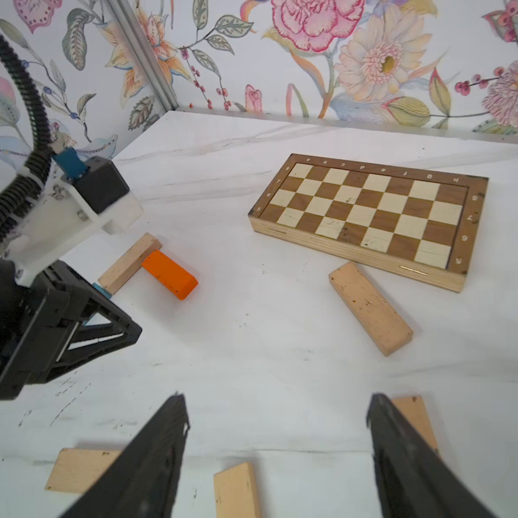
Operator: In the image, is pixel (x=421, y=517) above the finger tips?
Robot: No.
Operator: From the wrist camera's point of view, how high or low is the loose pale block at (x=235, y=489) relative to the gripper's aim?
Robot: Just 156 mm down.
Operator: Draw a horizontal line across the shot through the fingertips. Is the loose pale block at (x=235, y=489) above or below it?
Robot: In the shot, the loose pale block at (x=235, y=489) is below the fingertips.
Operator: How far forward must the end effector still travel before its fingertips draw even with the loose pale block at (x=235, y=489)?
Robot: About 54 mm.
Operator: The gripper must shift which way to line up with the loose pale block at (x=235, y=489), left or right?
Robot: For the loose pale block at (x=235, y=489), it's left.
